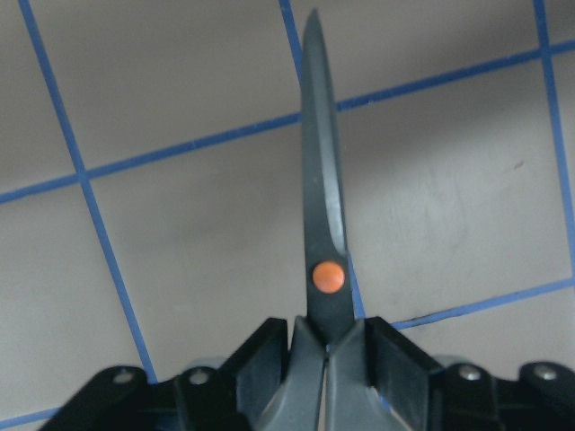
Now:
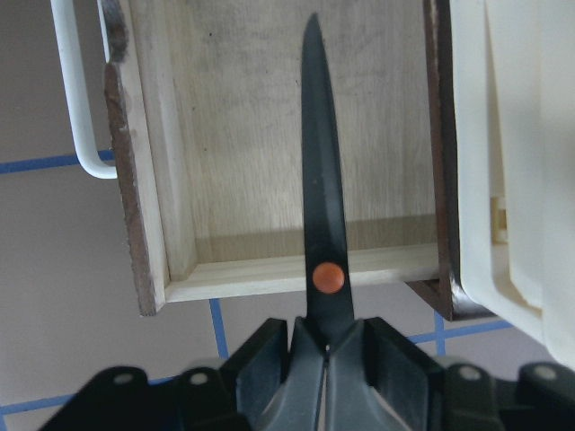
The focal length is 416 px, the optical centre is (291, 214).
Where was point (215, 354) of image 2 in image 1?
[296, 92]
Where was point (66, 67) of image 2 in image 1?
out of view
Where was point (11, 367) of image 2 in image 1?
[100, 124]
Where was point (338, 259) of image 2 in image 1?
moved
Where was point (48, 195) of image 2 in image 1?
out of view
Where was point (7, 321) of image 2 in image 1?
[93, 75]
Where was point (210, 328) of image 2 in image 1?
[289, 64]
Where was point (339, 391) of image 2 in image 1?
moved
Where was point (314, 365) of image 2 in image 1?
moved
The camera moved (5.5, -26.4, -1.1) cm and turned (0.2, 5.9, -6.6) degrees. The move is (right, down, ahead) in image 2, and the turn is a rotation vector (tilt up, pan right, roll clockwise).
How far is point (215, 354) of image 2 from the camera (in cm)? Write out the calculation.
Same point in image 1: (296, 92)
Lens distortion: small
Corrected for the turn = (296, 92) rotated by (-0.2, -5.9, 6.6) degrees = (267, 92)
Parallax in y = 92 - 354 = -262 px
Pixels from centre = 92 - 214 = -122 px
Depth = (focal length · move down - pixels from centre · move ahead) / parallax = (416 · (-26.4) - (-122) · (-1.1)) / (-262) = (-10982.4 - 134.2) / (-262) = -11116.6 / (-262) = 42.4 cm
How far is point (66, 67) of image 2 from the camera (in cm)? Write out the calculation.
Same point in image 1: out of view, so can't triangulate
Depth ≈ 24.3 cm
